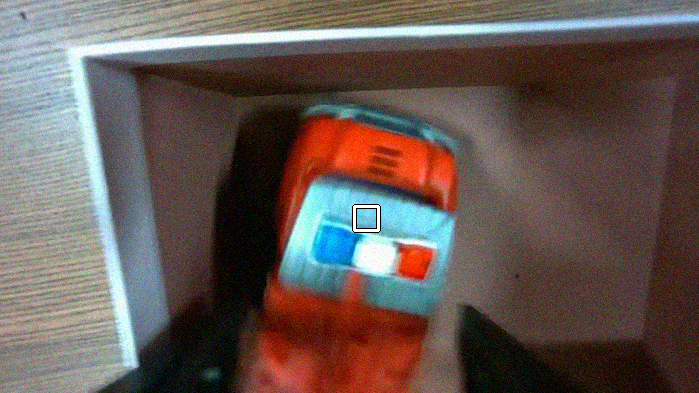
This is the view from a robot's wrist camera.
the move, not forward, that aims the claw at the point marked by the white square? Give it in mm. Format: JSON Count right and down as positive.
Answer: {"right_mm": 5, "down_mm": -27}
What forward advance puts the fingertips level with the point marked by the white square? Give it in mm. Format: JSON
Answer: {"estimate_mm": 9}
